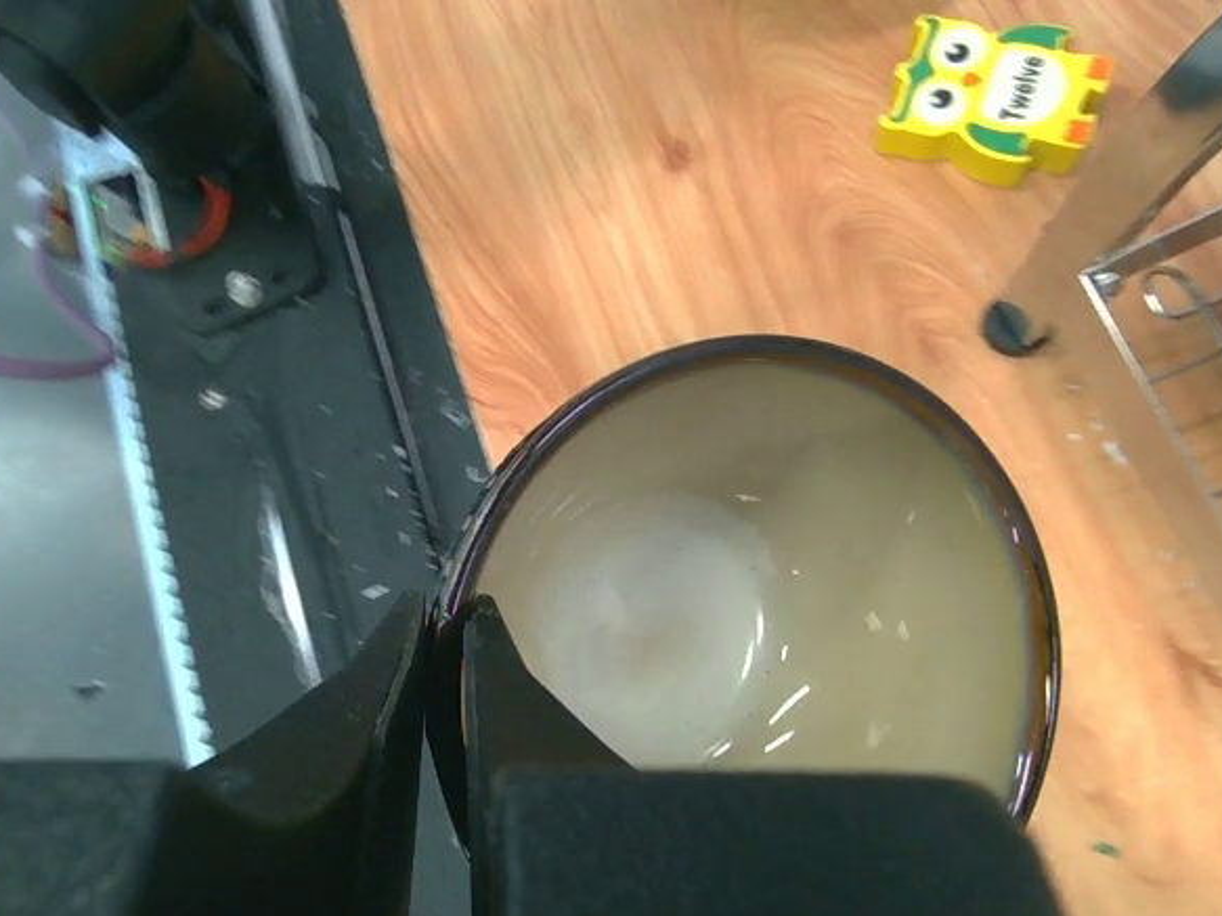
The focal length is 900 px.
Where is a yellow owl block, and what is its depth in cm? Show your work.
Location: (994, 93)
Opposite edges: (896, 68), (1095, 126)
Span in the image = √((1095 - 896)² + (126 - 68)²) = 207 px
True span ≈ 7.1 cm
Depth = focal length × true span / span in the image = 900 × 7.1 / 207 = 30.9 cm
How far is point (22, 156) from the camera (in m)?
0.47
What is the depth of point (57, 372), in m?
0.43
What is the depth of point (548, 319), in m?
0.38
